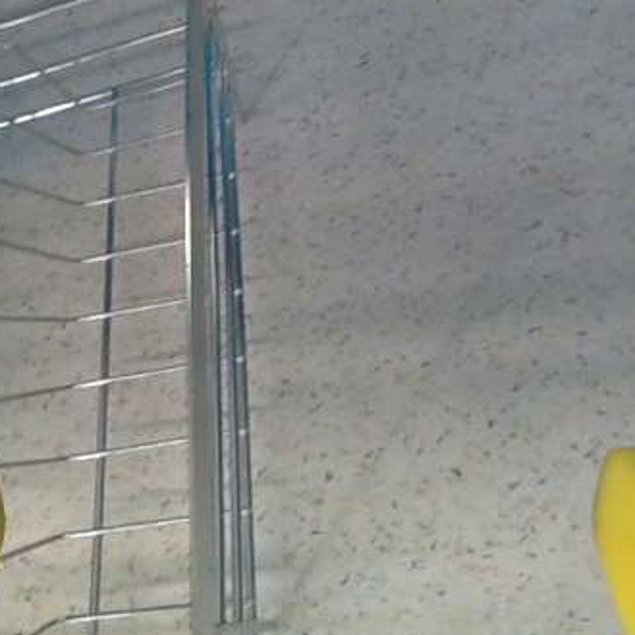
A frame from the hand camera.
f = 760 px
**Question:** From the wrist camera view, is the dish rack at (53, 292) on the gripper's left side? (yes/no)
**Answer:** yes

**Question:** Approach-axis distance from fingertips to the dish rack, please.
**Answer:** 26.0 centimetres

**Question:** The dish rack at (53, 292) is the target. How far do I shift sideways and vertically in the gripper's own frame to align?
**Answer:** 12.1 centimetres to the left, 13.8 centimetres down

